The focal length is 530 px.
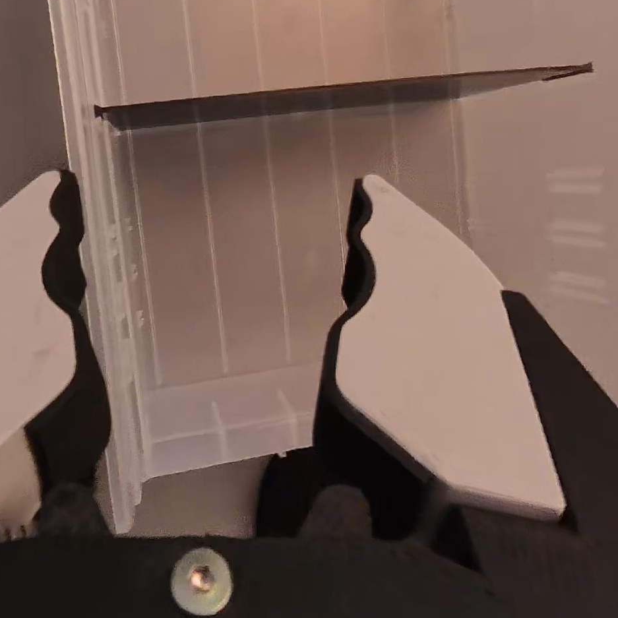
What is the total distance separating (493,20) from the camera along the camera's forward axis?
260mm

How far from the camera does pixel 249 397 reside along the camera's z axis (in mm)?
267

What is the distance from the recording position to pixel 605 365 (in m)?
0.260

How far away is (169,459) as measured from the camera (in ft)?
0.763

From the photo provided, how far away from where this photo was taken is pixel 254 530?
12.03 inches

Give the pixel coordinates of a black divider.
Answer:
(338, 92)

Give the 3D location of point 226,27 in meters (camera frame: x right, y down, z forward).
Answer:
(-0.041, -0.139, 0.239)

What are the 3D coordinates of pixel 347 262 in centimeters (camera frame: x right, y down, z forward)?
(1.6, -2.5, 27.2)

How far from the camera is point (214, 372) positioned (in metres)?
0.279

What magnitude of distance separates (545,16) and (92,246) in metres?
0.217

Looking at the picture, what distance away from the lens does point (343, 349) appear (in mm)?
83

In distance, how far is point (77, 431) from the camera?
0.235ft
